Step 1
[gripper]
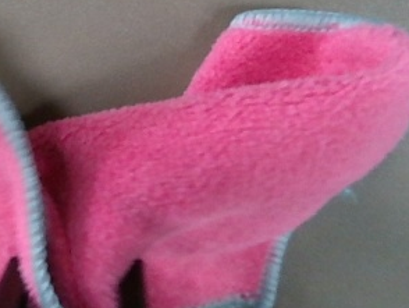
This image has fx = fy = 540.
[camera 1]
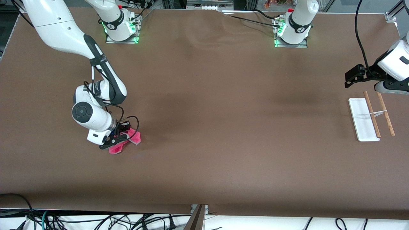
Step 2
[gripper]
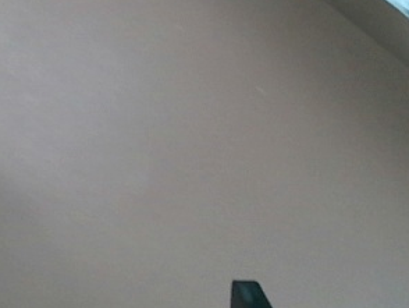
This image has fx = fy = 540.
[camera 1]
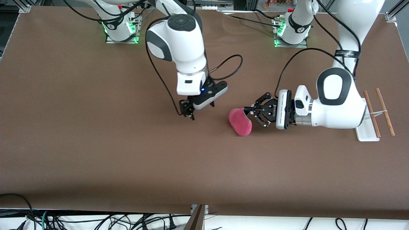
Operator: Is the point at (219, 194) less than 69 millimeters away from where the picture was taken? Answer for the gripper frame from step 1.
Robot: no
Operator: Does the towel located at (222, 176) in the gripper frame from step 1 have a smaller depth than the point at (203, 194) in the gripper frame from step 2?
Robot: yes
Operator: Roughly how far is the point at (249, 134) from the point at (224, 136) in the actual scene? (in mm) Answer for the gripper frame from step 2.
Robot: 24 millimeters
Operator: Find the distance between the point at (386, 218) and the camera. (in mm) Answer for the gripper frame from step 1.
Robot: 196 millimeters
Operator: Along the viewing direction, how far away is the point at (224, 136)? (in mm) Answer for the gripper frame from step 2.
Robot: 505 millimeters
